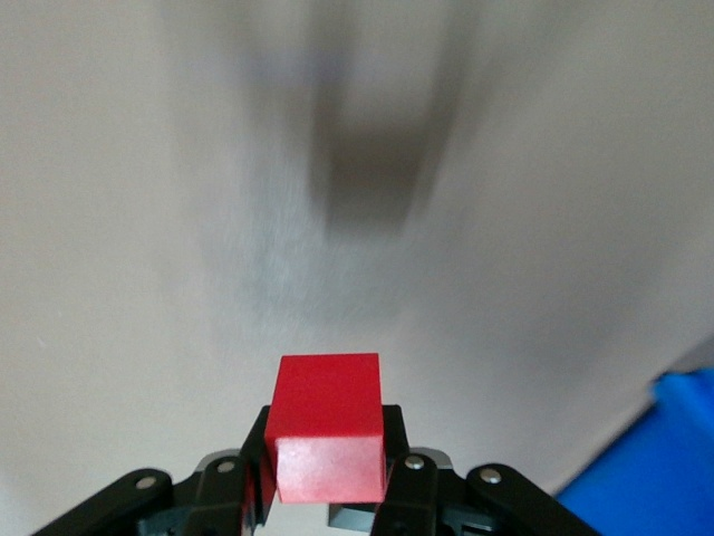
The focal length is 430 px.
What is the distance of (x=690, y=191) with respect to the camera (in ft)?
0.647

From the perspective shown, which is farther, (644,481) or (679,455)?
(644,481)

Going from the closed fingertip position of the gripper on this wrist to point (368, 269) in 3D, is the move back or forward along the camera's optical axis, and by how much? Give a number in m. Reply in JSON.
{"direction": "forward", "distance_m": 0.058}

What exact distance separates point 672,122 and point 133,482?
0.750ft

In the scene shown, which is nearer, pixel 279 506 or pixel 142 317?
pixel 142 317

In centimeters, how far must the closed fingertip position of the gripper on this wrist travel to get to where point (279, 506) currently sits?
27.9

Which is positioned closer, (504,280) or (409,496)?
(409,496)

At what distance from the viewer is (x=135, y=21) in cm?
14.9

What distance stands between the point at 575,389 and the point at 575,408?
24mm

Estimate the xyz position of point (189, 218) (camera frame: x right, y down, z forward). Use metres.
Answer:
(-0.079, -0.024, 0.200)

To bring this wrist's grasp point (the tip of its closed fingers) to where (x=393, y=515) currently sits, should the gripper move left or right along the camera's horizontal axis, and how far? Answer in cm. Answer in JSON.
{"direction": "right", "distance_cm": 1.8}

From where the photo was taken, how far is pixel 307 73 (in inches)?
6.36

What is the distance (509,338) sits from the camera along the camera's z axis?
0.257 m

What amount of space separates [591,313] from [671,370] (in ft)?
0.293

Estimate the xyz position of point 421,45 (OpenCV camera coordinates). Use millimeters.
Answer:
(22, -82, 156)

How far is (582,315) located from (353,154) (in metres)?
0.164

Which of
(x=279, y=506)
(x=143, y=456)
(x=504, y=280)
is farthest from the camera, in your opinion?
(x=279, y=506)

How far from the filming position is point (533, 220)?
205mm

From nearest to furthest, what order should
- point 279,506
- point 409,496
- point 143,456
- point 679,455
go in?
point 409,496 → point 679,455 → point 143,456 → point 279,506

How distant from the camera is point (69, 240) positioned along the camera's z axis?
20.6 cm

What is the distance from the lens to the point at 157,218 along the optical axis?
0.200 metres

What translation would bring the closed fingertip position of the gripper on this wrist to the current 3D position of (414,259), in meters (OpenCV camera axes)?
(0.038, -0.065, 0.055)

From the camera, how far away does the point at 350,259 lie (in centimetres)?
21.7

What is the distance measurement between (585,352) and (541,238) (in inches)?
3.96

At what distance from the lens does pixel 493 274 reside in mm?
226

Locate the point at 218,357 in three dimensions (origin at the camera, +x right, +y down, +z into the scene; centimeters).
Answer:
(-8.6, 5.4, 26.2)

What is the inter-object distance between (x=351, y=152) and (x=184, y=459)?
286mm
